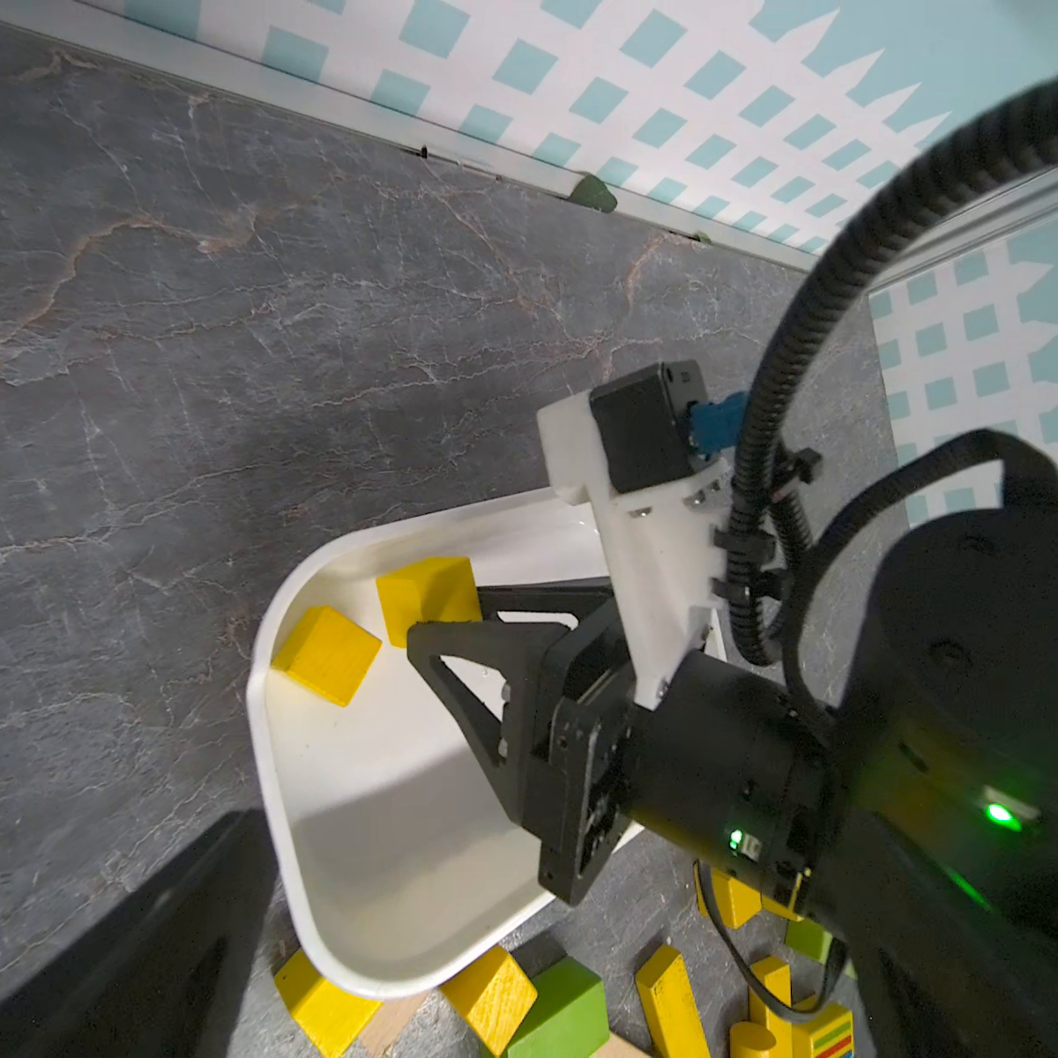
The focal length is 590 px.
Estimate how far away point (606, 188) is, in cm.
46.8
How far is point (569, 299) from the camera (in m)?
0.400
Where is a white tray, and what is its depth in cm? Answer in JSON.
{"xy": [408, 861], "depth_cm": 28.1}
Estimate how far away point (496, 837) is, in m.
0.303
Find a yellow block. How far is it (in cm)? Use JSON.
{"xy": [431, 589], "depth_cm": 24.3}
